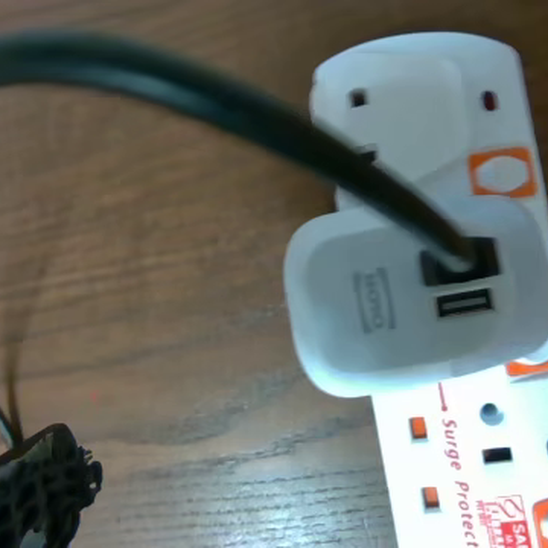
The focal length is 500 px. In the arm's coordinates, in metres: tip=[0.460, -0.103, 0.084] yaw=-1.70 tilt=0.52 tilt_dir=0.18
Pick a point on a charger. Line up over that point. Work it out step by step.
Charger: at (404, 324)
Going straight down, the gripper lands at: (334, 411)
Offset right in the picture ≈ 0.018 m
Offset up in the picture ≈ 0.024 m
Picture right, in the arm's axes = (cos(yaw), sin(yaw)) = (cos(-1.70), sin(-1.70)) = (-0.129, -0.992)
Picture up, in the arm's axes = (-sin(yaw), cos(yaw)) = (0.992, -0.129)
Move = offset right * picture right + offset up * picture up = 0.018 * (-0.129, -0.992) + 0.024 * (0.992, -0.129) = (0.021, -0.021) m
Target = tip + move = (0.460, -0.103) + (0.021, -0.021) = (0.481, -0.124) m
Distance to move = sqrt(0.021^2 + (-0.021)^2) = 0.030 m
Lined up before the move (within 0.02 m)? 0.030 >= 0.02, so no
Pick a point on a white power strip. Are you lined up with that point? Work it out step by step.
White power strip: at (417, 93)
Going straight down, the gripper lands at: (334, 411)
Offset right in the picture ≈ 0.023 m
Offset up in the picture ≈ 0.094 m
Picture right, in the arm's axes = (cos(yaw), sin(yaw)) = (cos(-1.70), sin(-1.70)) = (-0.129, -0.992)
Picture up, in the arm's axes = (-sin(yaw), cos(yaw)) = (0.992, -0.129)
Move = offset right * picture right + offset up * picture up = 0.023 * (-0.129, -0.992) + 0.094 * (0.992, -0.129) = (0.090, -0.035) m
Target = tip + move = (0.460, -0.103) + (0.090, -0.035) = (0.550, -0.138) m
Distance to move = sqrt(0.090^2 + (-0.035)^2) = 0.097 m
Lined up (within 0.02 m)? 0.097 >= 0.02, so no
